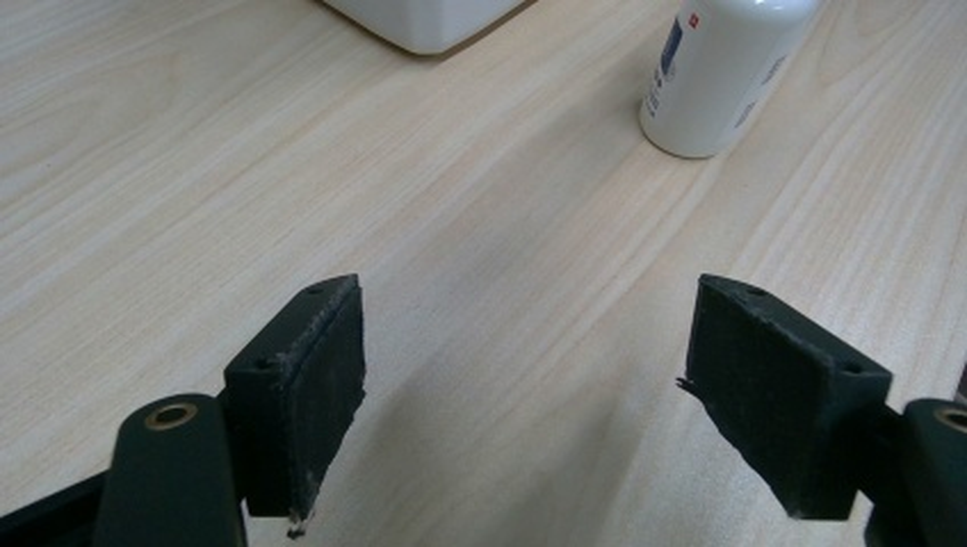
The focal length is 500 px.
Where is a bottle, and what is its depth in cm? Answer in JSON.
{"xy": [733, 42], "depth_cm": 12.3}
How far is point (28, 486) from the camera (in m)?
0.108
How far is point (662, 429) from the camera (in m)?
0.119
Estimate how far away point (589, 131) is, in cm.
16.3
